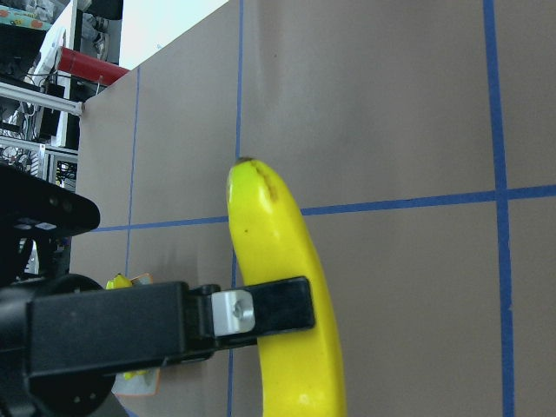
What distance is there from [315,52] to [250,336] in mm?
488

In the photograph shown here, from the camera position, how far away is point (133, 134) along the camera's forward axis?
0.975 meters

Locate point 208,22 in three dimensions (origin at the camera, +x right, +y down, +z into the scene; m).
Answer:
(-0.134, -0.358, 0.774)

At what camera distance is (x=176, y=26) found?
3.581ft

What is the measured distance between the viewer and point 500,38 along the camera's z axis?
1.280ft

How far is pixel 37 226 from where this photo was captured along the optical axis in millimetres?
232

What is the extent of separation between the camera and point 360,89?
0.505m

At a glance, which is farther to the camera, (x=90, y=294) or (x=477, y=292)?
(x=477, y=292)

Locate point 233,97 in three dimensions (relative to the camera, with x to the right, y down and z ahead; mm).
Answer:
(-78, -190, 697)

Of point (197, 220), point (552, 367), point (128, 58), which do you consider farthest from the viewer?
point (128, 58)

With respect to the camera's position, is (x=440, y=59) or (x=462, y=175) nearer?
(x=462, y=175)

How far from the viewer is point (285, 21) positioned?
0.616 m

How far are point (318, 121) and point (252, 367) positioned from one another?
37.3 centimetres

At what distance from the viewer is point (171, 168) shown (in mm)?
829

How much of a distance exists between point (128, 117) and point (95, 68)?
0.250 m

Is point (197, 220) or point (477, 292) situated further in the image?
point (197, 220)

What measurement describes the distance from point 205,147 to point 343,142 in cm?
31.9

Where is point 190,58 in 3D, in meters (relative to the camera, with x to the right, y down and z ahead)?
(-0.178, -0.302, 0.813)

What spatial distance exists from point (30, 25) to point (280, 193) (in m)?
3.119

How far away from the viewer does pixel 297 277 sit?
167 mm

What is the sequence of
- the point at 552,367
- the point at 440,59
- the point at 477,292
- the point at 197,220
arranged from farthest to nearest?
the point at 197,220
the point at 440,59
the point at 477,292
the point at 552,367

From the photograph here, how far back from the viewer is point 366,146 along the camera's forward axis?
1.612 feet

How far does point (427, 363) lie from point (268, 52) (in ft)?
1.633
